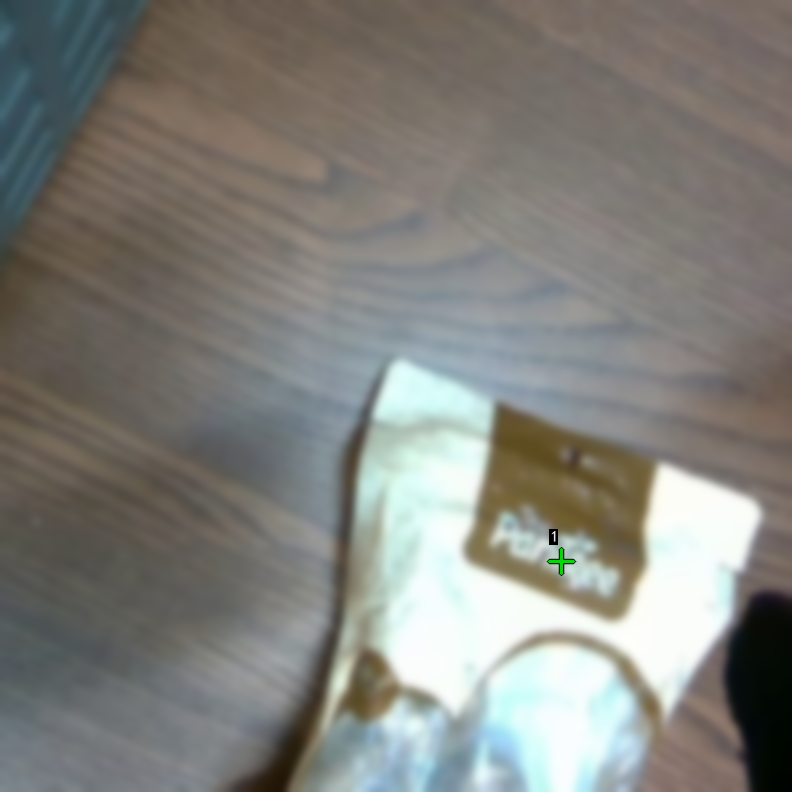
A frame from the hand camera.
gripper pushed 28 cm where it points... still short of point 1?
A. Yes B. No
B

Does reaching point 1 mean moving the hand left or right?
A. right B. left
A

